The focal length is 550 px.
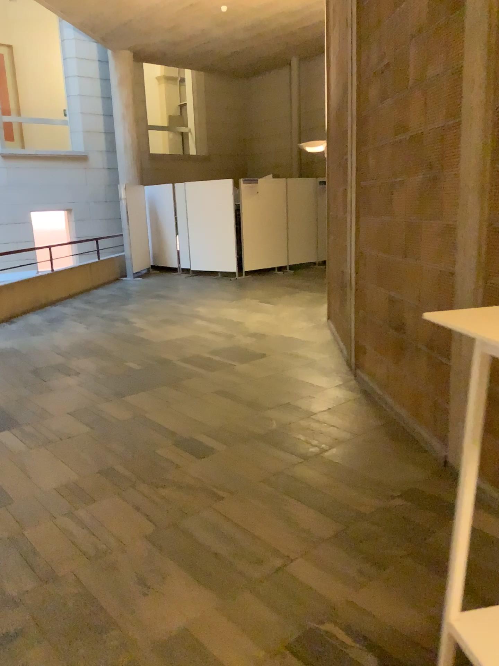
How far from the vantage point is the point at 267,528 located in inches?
101

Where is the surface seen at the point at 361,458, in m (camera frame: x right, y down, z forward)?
(0.65, 0.76, 3.19)

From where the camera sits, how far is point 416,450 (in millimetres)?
3266

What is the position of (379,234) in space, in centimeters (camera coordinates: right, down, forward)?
(95, -66, 402)

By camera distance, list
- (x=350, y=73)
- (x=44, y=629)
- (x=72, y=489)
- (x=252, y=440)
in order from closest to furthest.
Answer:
(x=44, y=629) → (x=72, y=489) → (x=252, y=440) → (x=350, y=73)

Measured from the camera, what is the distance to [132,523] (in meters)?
2.65

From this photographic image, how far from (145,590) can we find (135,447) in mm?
1342

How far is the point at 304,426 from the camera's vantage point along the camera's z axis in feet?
12.1

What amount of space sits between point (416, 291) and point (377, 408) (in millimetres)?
997

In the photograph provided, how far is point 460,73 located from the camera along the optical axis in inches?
103

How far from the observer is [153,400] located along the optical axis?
4.28 metres

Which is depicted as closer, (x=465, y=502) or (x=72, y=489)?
(x=465, y=502)

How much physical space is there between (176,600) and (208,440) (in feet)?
4.77

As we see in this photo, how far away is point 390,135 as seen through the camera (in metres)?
3.64

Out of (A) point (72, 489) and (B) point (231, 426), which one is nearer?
(A) point (72, 489)

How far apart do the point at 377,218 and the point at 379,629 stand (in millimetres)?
2857

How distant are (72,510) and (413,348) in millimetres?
2185

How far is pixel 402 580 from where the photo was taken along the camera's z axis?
85.0 inches

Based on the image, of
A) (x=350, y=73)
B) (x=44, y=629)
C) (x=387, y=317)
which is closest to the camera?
(x=44, y=629)

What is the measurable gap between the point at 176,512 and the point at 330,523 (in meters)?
0.75

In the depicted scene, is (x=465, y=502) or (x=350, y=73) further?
(x=350, y=73)

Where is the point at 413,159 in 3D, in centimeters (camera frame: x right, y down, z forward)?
(98, -99, 330)

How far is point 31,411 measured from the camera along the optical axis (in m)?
4.17
